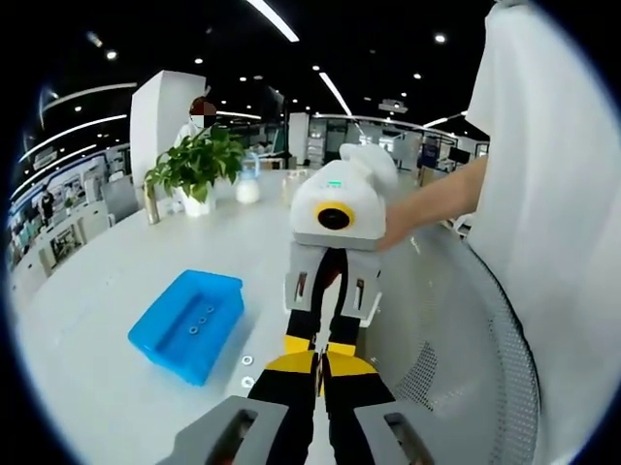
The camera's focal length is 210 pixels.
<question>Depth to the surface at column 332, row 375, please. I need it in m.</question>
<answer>~0.081 m</answer>
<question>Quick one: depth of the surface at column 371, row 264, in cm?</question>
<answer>~17.4 cm</answer>
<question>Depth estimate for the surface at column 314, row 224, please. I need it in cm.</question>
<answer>~15.2 cm</answer>
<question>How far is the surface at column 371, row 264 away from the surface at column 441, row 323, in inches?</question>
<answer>~4.5 in</answer>
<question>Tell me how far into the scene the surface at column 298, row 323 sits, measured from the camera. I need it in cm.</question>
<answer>~15.8 cm</answer>
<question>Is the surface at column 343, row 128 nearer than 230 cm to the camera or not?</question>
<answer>no</answer>
